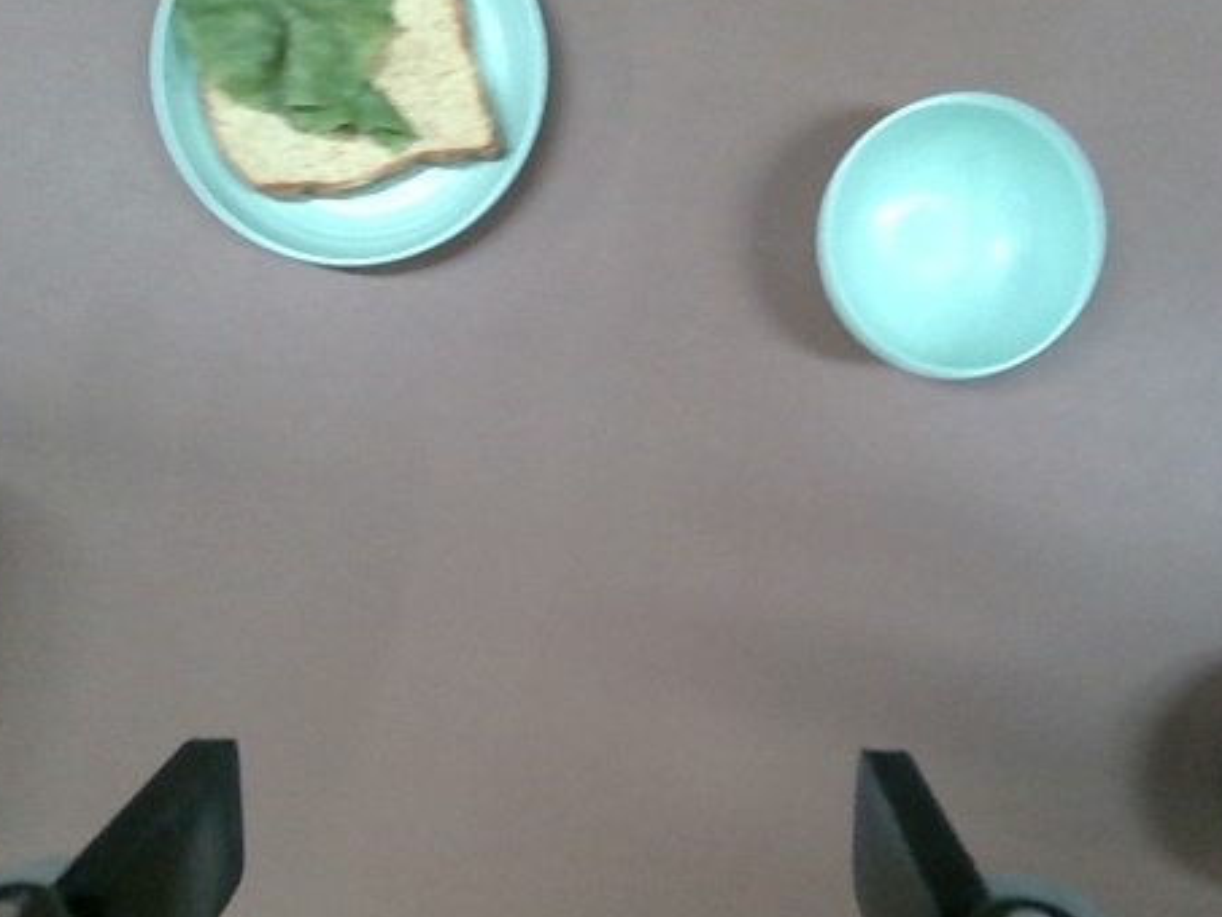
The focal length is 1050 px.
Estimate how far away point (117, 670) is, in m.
0.574
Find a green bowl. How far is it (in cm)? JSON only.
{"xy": [964, 211], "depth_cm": 54.7}
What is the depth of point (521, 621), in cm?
56.9
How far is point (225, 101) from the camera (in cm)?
53.2
